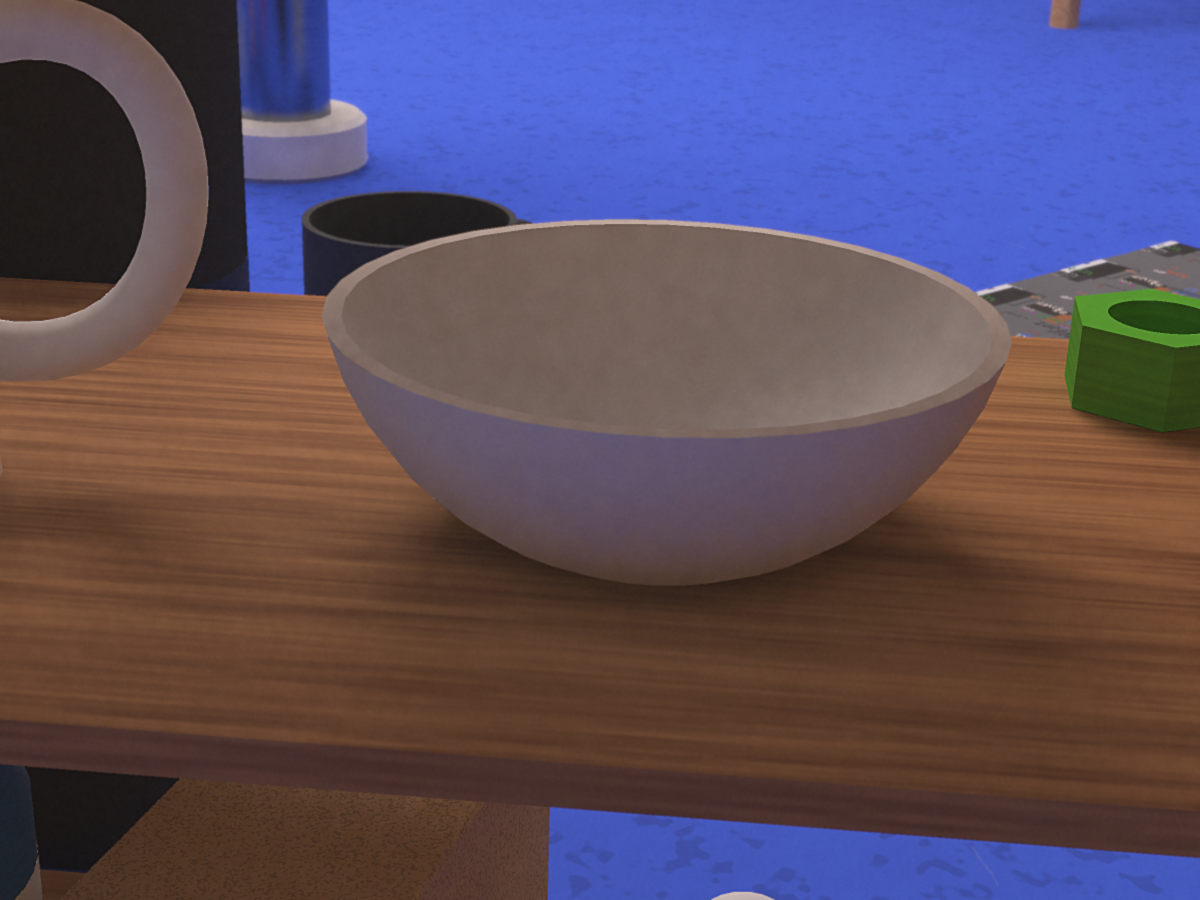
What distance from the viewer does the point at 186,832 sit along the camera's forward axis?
356 mm

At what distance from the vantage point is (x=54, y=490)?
1.002ft

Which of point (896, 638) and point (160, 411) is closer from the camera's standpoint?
point (896, 638)

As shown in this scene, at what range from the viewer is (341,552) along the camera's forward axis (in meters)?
0.287

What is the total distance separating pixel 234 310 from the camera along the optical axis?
395mm

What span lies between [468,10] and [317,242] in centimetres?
111.1

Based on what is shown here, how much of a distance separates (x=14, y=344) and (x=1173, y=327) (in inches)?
8.64

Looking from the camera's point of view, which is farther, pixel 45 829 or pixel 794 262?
pixel 45 829

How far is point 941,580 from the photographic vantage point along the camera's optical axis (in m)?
0.284

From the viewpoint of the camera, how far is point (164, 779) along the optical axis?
482 millimetres

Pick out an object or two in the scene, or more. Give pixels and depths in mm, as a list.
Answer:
- nut (1136, 359): 344 mm

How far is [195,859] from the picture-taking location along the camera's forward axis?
34.8cm

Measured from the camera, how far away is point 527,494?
0.251 m

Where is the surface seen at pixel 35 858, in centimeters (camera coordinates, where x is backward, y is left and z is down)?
(-33.7, 10.3, 7.5)

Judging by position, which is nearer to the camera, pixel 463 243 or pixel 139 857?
pixel 463 243

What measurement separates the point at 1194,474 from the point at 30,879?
0.725 ft

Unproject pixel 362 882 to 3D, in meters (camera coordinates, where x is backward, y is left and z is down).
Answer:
(-0.342, 0.044, 0.081)

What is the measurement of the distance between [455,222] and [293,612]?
0.546 meters
